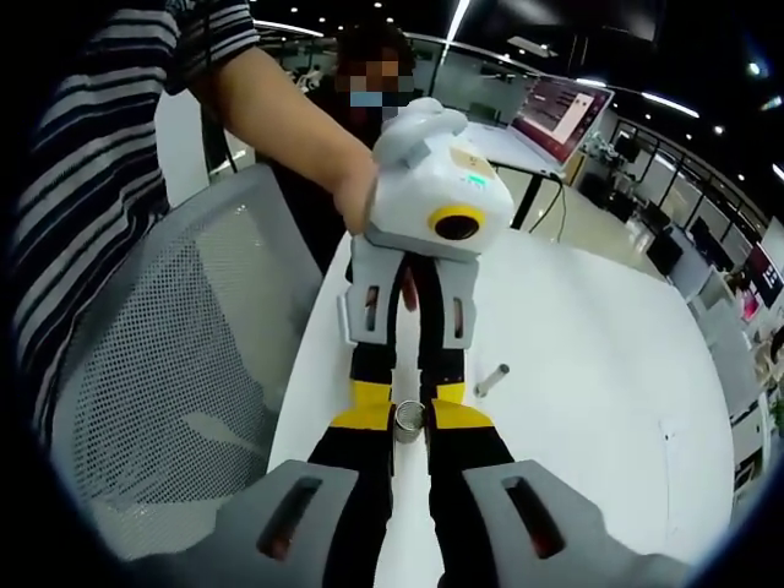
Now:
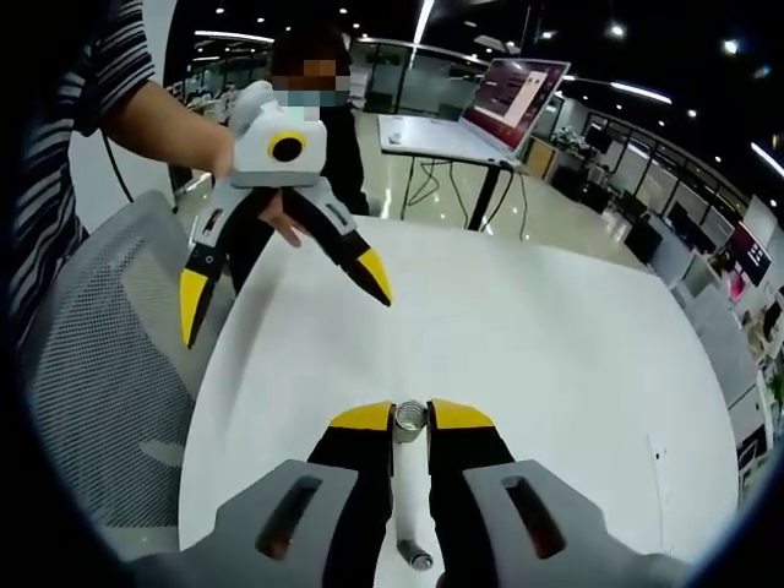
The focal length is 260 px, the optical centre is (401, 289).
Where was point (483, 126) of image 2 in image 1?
[532, 138]
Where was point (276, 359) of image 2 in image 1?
hidden
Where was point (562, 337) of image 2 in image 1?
[596, 328]
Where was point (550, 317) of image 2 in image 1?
[587, 311]
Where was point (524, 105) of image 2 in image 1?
[573, 125]
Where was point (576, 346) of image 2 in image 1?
[606, 337]
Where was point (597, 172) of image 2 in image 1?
[624, 180]
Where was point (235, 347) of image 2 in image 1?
[333, 318]
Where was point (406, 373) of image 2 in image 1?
[484, 344]
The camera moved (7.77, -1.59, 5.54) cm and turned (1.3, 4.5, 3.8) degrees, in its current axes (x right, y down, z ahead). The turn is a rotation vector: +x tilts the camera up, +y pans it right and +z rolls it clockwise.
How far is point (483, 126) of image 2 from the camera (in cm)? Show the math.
Same point in image 1: (532, 138)
Lens distortion: too large to triangulate
Depth by eye: about 50.1 cm
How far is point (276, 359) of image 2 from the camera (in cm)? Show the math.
Same point in image 1: hidden, so can't triangulate
Depth by eye: about 23.6 cm
